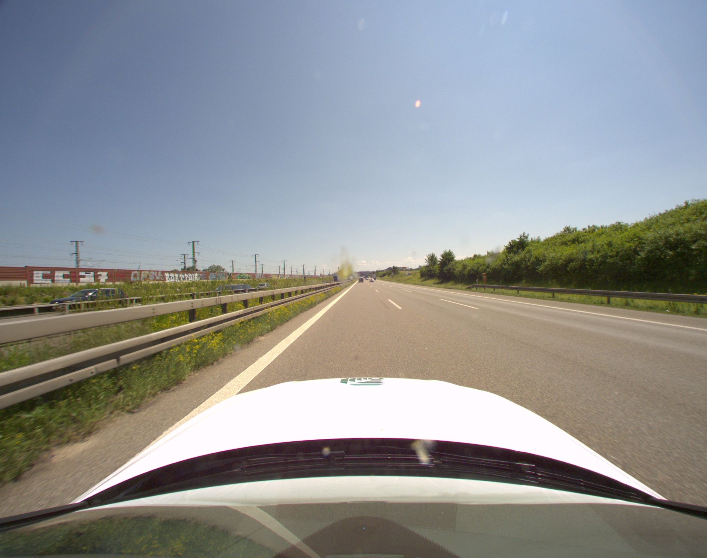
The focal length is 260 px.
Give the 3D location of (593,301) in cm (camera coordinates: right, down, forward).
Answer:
(1275, 131, 1437)

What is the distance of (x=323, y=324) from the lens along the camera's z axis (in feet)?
29.0

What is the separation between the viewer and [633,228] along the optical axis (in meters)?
23.8

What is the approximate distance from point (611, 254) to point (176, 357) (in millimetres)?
30095

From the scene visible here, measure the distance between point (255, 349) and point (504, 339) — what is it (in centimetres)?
584

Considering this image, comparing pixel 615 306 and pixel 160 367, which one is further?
pixel 615 306

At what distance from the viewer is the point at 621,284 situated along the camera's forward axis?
22033 millimetres

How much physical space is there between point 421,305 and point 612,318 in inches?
294

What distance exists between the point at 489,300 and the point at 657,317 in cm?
832

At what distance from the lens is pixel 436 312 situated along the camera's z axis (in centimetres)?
1154

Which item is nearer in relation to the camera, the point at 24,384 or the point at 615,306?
the point at 24,384

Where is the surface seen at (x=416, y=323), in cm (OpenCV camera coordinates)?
(192, 150, 869)

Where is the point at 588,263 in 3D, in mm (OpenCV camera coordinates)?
(21108, -1223, 24280)

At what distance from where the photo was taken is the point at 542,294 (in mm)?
19026

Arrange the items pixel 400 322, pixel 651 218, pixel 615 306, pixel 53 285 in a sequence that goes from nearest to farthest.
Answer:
pixel 400 322 → pixel 615 306 → pixel 651 218 → pixel 53 285

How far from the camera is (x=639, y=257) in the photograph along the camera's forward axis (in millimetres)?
20004

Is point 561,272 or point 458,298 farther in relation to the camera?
point 561,272

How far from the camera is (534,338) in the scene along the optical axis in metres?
6.43

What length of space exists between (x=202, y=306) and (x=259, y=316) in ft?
8.71

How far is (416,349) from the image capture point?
5.64m

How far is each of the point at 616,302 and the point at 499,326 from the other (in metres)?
10.4

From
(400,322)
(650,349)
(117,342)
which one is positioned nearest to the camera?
(117,342)

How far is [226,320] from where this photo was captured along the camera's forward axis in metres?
6.30
